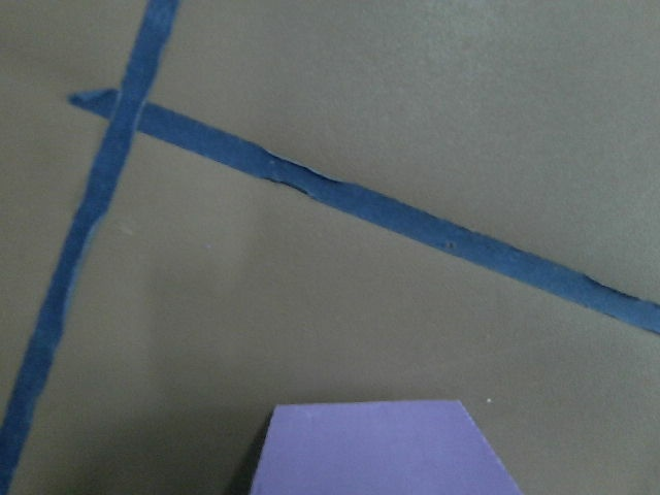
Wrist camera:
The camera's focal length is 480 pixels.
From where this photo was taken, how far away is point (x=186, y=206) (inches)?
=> 6.1 in or so.
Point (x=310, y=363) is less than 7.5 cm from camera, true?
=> no
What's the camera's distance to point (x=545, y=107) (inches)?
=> 6.1 in from the camera.
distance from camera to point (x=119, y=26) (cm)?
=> Depth: 15.1 cm.
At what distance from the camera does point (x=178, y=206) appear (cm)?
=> Around 15.5 cm.
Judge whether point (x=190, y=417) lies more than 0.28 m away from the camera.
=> no
